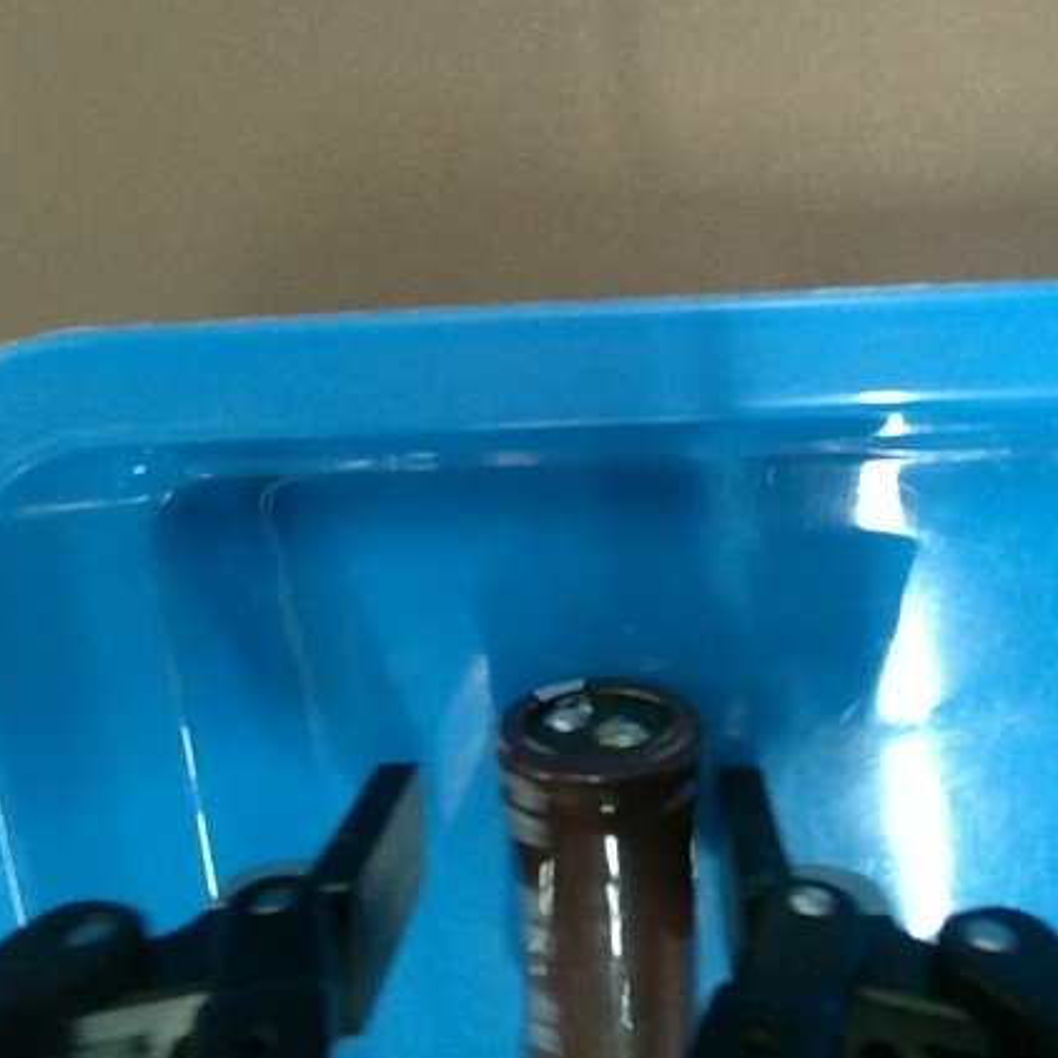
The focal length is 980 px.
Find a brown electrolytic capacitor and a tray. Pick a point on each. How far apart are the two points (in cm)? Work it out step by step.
Brown electrolytic capacitor: at (597, 851), depth ≈ 12.8 cm
Tray: at (46, 625), depth ≈ 13.3 cm
Offset in the image plane ≈ 8.2 cm
Depth offset = 13.3 - 12.8 = 0.5 cm
Total distance = √(offset in the image plane² + depth offset²) = √(8.2² + 0.5²) = 8.2 cm
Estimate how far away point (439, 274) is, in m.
0.140
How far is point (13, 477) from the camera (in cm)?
11.7
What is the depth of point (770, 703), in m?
0.151
